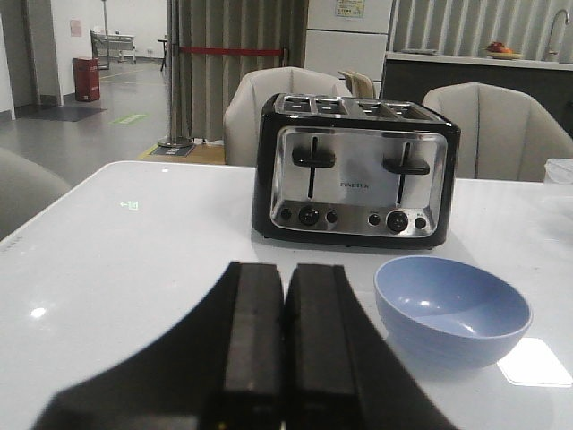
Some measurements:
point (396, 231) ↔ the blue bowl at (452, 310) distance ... 143 millimeters.
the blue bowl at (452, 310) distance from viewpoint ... 451 millimeters.
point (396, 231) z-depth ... 572 millimeters.
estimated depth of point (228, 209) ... 706 millimeters.
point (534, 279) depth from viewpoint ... 550 millimeters.
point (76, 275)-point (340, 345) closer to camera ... Point (340, 345).
